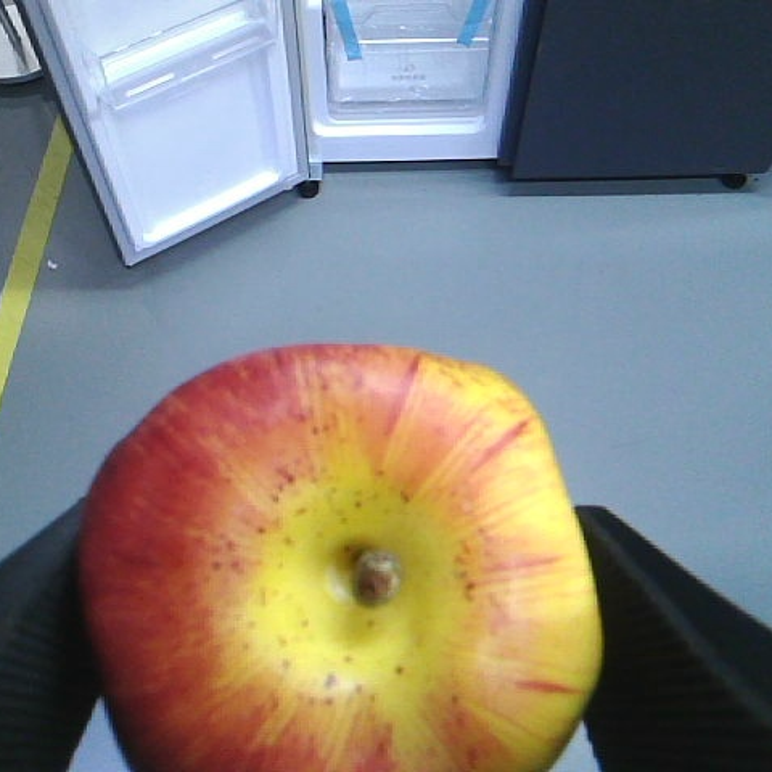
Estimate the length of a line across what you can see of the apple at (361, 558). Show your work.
True span ≈ 6.3 cm
Opposite edges: (79, 558), (586, 558)
Apparent span = 586 - 79 = 507 px
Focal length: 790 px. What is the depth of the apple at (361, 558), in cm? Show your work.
Distance from the camera = focal length × true span / apparent span = 790 × 6.3 / 507 = 9.8 cm
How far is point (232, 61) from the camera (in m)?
1.213
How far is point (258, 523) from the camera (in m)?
0.096
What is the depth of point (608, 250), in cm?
143.2
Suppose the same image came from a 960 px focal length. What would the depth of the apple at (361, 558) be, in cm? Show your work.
Distance from the camera = focal length × true span / apparent span = 960 × 6.3 / 507 = 11.9 cm
